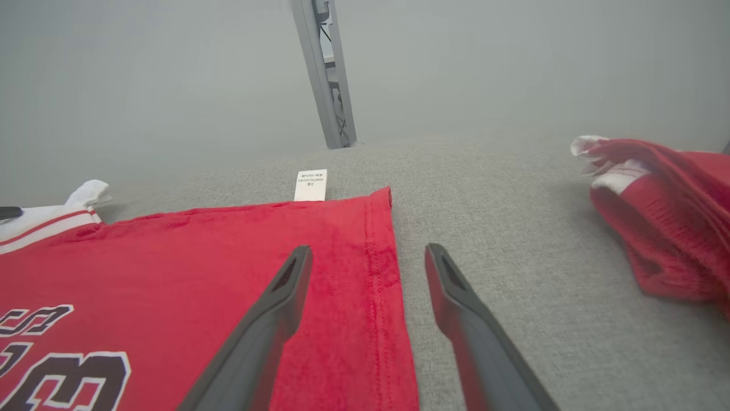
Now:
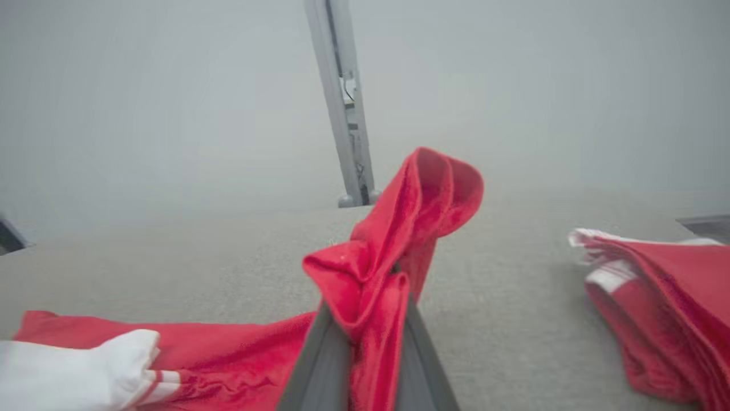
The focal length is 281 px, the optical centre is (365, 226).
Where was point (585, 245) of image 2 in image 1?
[589, 152]
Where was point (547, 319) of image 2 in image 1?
[548, 233]
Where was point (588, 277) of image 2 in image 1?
[594, 182]
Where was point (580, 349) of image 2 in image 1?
[586, 258]
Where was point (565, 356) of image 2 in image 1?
[570, 266]
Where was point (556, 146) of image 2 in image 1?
[544, 90]
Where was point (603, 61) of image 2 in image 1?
out of view
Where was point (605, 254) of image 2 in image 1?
[611, 159]
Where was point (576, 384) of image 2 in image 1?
[584, 291]
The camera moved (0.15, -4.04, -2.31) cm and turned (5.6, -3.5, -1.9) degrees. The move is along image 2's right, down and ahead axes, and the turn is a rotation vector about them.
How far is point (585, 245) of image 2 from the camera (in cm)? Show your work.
In image 1: (589, 152)
Lens distortion: small
Corrected for the turn = (589, 152) rotated by (-5.6, 3.5, 1.9) degrees = (616, 186)
Shift in y = 186 - 245 = -59 px
Pixels from centre = 186 - 226 = -40 px
Depth = (focal length × move down - pixels from centre × move ahead) / shift = (281 × (-4.04) - (-40) × (-2.31)) / (-59) = (-1135.24 - 92.4) / (-59) = -1227.64 / (-59) = 20.8 cm
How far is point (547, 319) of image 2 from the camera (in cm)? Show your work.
In image 1: (548, 233)
Lens distortion: small
Corrected for the turn = (548, 233) rotated by (-5.6, 3.5, 1.9) degrees = (574, 268)
Shift in y = 268 - 319 = -51 px
Pixels from centre = 268 - 226 = 42 px
Depth = (focal length × move down - pixels from centre × move ahead) / shift = (281 × (-4.04) - 42 × (-2.31)) / (-51) = (-1135.24 - (-97.02)) / (-51) = -1038.22 / (-51) = 20.4 cm
